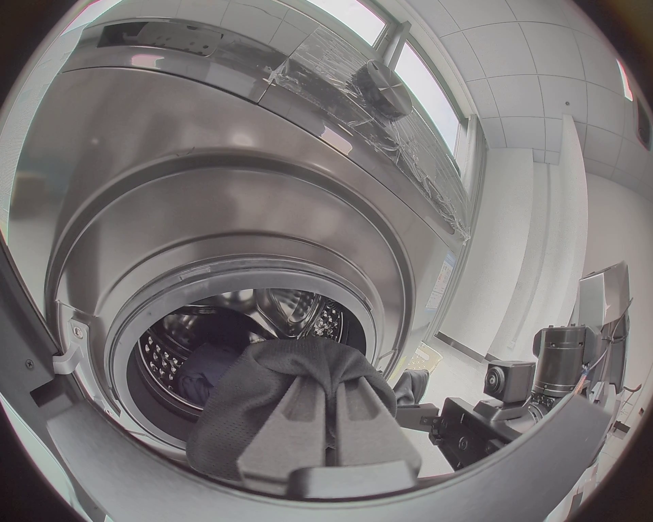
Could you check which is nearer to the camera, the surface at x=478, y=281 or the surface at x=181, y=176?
the surface at x=181, y=176
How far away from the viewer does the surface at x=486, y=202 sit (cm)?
160.8 cm
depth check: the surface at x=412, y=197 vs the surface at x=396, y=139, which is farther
the surface at x=412, y=197
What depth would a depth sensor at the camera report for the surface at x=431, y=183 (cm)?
16.6 cm
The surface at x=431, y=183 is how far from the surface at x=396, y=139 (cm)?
6.9 cm
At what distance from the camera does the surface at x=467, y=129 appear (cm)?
144.3 cm
